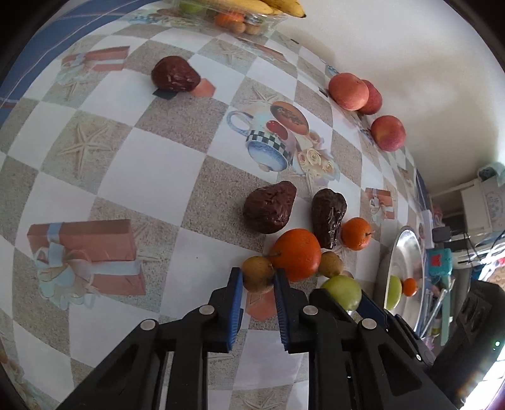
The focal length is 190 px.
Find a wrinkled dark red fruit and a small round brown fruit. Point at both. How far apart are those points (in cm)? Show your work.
Wrinkled dark red fruit: at (269, 205), depth ≈ 12.8 cm
Small round brown fruit: at (258, 271), depth ≈ 12.4 cm
Gap across the image ≈ 4.3 cm
Depth gap = 12.8 − 12.4 = 0.4 cm
Total distance = √(gap across the image² + depth gap²) = √(4.3² + 0.4²) = 4.3 cm
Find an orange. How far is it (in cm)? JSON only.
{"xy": [295, 252], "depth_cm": 12.6}
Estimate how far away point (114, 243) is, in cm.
10.0
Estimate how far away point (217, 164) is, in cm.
14.6
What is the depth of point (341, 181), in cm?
21.9
